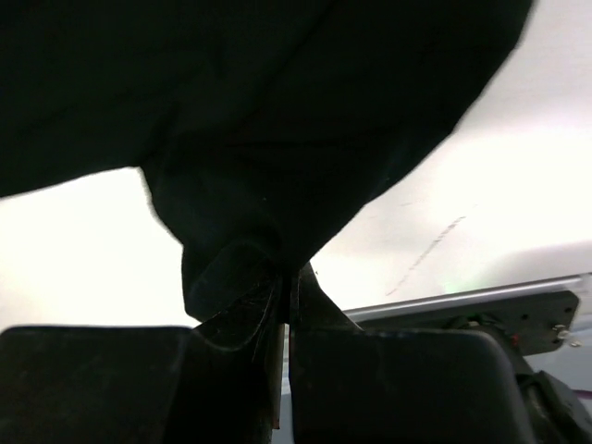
| range to the point at (x=396, y=96) | 8.2 inches |
| range to the point at (x=166, y=114) | 8.0 inches |
| range to the point at (x=95, y=156) | 8.2 inches |
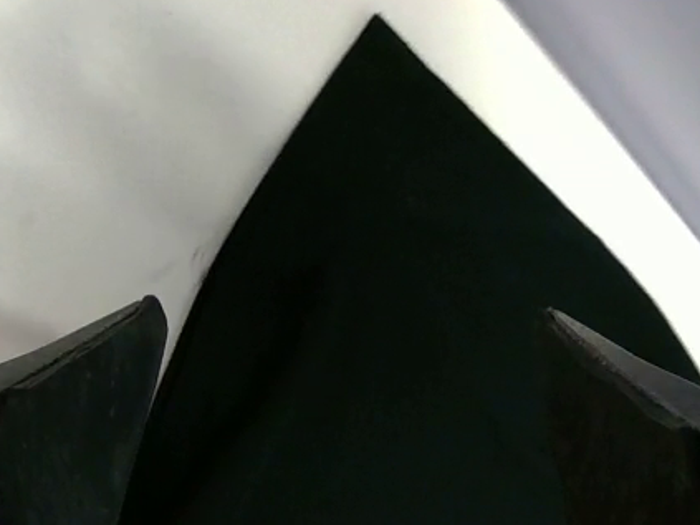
| range to the point at (x=70, y=126) | 9.2 inches |
| range to the point at (x=335, y=149) | 11.0 inches |
| range to the point at (x=336, y=512) | 13.4 inches |
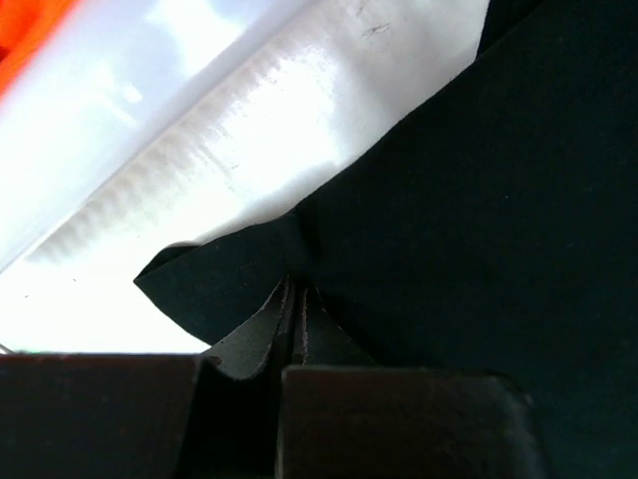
| range to the point at (x=584, y=294) | 6.0 inches |
| range to the point at (x=367, y=237) | 6.2 inches |
| range to the point at (x=475, y=444) | 1.2 inches |
